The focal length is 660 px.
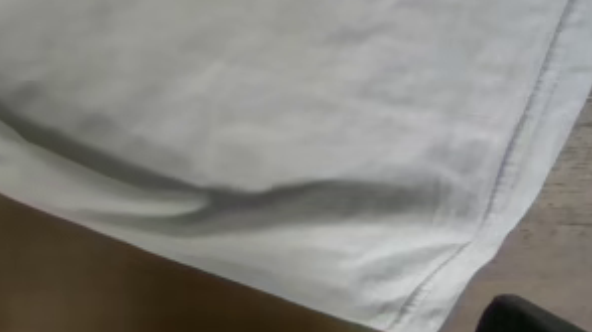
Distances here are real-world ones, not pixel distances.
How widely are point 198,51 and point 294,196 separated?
7.8 cm

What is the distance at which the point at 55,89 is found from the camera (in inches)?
10.01

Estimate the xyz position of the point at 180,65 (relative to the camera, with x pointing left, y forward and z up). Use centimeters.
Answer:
(4.5, 25.1, 3.9)

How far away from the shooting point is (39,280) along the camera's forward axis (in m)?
0.314

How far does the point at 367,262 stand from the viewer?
1.019ft

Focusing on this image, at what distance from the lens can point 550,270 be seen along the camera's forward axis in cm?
31.5

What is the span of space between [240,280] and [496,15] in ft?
0.529

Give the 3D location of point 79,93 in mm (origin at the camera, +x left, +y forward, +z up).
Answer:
(88, 256, 29)

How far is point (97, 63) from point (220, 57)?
49 millimetres

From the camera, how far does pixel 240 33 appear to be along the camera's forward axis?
9.63 inches

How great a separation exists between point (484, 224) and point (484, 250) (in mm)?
14

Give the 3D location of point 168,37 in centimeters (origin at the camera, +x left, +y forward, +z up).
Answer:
(4.9, 24.4, 4.9)

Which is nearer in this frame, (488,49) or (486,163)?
(488,49)

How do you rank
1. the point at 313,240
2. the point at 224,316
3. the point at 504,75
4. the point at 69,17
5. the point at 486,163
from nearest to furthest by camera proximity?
the point at 69,17 < the point at 504,75 < the point at 486,163 < the point at 313,240 < the point at 224,316

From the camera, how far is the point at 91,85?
0.834 ft

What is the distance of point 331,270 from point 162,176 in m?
0.090

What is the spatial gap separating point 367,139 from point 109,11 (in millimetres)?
115

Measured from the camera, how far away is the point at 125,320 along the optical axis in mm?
330

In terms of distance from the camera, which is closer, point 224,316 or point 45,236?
point 45,236

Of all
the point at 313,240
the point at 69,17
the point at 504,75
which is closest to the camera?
the point at 69,17

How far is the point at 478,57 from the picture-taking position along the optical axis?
10.02 inches

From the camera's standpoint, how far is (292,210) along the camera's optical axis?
0.293m

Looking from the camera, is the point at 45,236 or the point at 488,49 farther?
the point at 45,236
